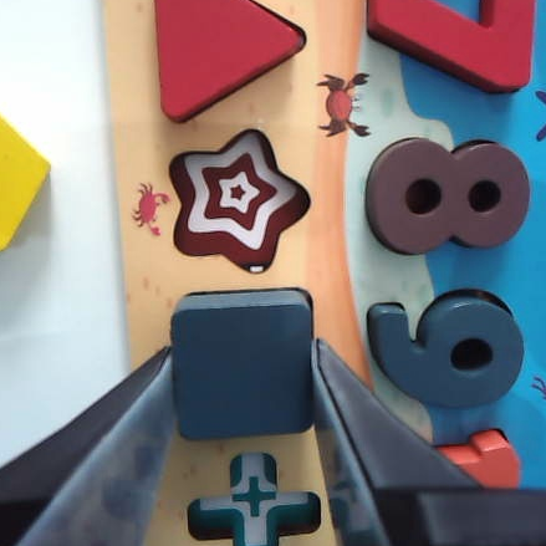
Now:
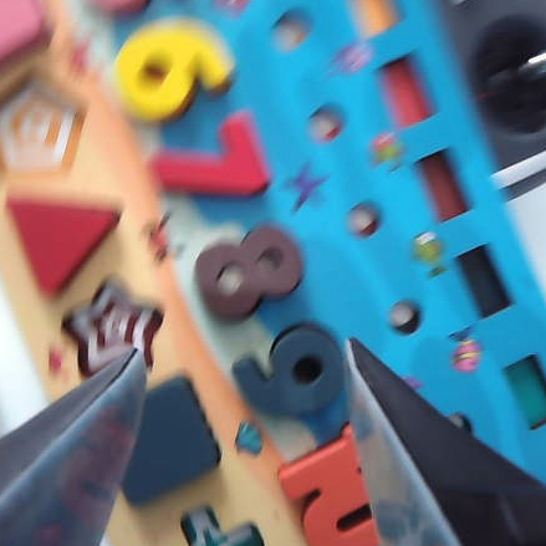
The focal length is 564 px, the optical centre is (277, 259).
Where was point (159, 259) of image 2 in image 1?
[330, 132]
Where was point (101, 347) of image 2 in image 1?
[210, 214]
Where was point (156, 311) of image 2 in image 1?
[297, 197]
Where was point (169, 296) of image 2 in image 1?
[323, 186]
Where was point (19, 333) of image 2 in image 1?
[107, 158]
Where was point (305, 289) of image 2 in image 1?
[505, 247]
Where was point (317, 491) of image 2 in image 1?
hidden
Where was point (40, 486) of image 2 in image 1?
on the gripper
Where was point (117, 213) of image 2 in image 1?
[302, 44]
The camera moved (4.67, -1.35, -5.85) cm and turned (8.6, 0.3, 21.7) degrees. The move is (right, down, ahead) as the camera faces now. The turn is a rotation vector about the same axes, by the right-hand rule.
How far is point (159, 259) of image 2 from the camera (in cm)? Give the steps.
Same point in image 1: (330, 132)
Lens distortion: small
Corrected for the turn = (330, 132) rotated by (-8.6, -0.3, -21.7) degrees = (292, 207)
Disparity in x = 292 − 159 = 133 px
Pixels from centre = 292 − 277 = 15 px
Depth = (focal length × move right − pixels from centre × move ahead) ÷ disparity = (564 × 4.67 − 15 × (-5.85)) ÷ 133 = (2633.88 − (-87.75)) ÷ 133 = 2721.63 ÷ 133 = 20.5 cm
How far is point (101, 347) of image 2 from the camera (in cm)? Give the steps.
Same point in image 1: (210, 214)
Lens distortion: small
Corrected for the turn = (210, 214) rotated by (-8.6, -0.3, -21.7) degrees = (211, 325)
Disparity in x = 211 − 101 = 110 px
Pixels from centre = 211 − 277 = -66 px
Depth = (focal length × move right − pixels from centre × move ahead) ÷ disparity = (564 × 4.67 − (-66) × (-5.85)) ÷ 110 = (2633.88 − 386.1) ÷ 110 = 2247.78 ÷ 110 = 20.4 cm
